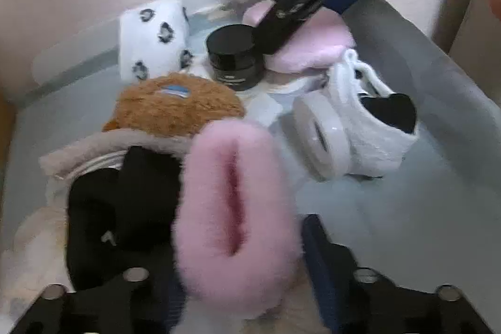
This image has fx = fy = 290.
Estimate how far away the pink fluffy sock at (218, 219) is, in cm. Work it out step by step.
True span ≈ 4.1 cm
Edge pixels: (174, 221), (296, 216)
Span in the image = √((296 - 174)² + (221 - 216)²) = 122 px
Depth = focal length · true span / span in the image = 290 · 4.1 / 122 = 9.7 cm
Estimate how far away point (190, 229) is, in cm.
9.0
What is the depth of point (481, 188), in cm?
11.9
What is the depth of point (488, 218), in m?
0.111
